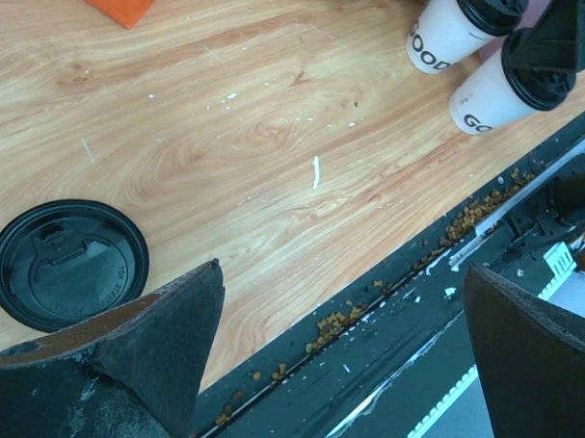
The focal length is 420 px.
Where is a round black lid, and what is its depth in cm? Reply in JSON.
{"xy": [67, 262], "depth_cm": 28.7}
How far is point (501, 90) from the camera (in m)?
0.43
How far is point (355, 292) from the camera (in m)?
0.41
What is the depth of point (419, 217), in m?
0.46
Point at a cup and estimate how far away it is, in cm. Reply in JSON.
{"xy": [502, 93], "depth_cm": 42.8}
